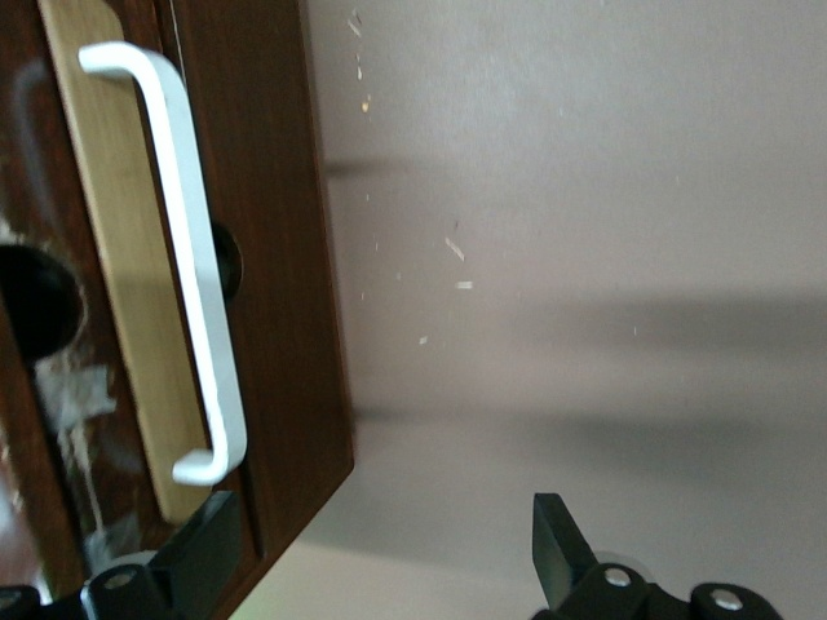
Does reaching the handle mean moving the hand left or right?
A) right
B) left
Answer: B
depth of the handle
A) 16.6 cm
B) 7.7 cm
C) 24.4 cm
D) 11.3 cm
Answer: A
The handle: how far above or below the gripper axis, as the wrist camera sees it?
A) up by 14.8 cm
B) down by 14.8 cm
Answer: A
